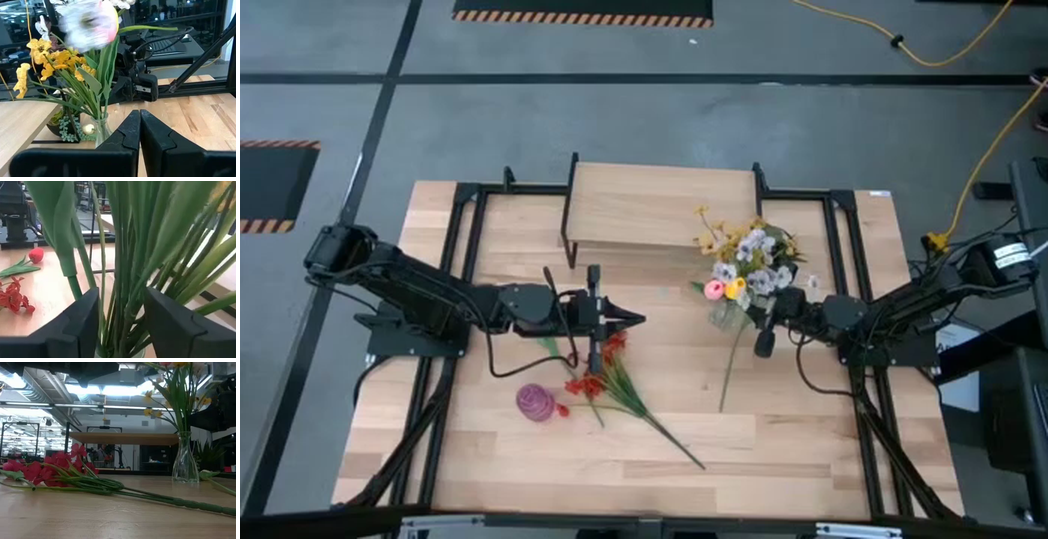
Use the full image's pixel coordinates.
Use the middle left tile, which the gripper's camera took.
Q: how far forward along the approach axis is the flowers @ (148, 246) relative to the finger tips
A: 0.6cm
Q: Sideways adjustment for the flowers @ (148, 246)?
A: 1.2cm right
